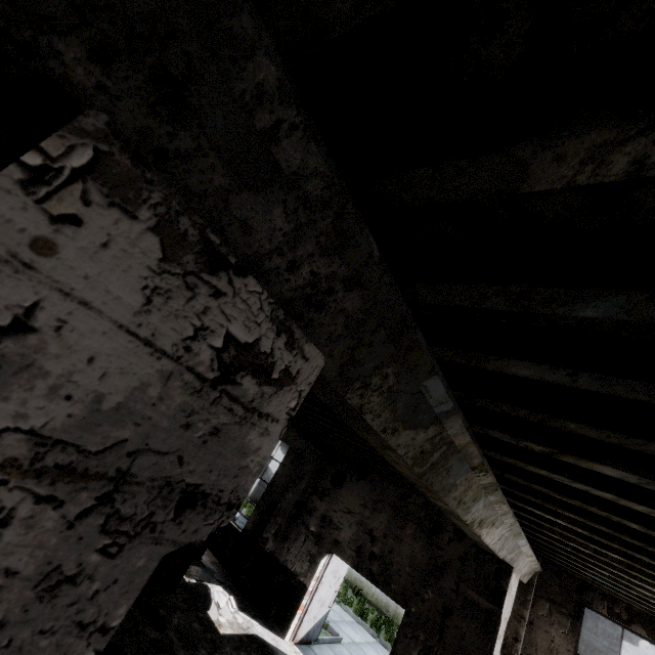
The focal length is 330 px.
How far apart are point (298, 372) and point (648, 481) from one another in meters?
2.22

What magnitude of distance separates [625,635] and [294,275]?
747 inches

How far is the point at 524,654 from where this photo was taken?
612cm

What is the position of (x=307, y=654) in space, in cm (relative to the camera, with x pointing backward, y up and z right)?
(-839, -838, -51)

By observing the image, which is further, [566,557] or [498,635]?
[566,557]

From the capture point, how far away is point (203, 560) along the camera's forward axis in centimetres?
977

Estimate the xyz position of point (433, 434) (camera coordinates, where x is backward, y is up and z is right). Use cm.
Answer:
(-196, -64, 63)

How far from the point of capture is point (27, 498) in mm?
569

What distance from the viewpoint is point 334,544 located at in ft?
29.3

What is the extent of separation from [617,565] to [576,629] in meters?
3.68

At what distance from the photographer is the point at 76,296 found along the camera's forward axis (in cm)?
58

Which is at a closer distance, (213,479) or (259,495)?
(213,479)

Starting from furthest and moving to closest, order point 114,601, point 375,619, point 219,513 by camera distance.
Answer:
point 375,619 → point 219,513 → point 114,601

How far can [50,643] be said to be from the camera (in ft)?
2.04

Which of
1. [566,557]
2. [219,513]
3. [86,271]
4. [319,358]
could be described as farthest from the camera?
[566,557]

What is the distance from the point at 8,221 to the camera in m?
0.51

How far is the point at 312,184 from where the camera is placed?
0.93m

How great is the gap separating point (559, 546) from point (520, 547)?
71 cm

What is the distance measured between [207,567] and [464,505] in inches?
386

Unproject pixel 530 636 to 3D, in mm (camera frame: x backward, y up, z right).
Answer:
(-6227, -5867, 3862)

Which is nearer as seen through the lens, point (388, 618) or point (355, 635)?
point (355, 635)

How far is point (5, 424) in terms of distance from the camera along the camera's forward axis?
1.76ft

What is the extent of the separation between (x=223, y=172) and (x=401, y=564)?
9591 millimetres
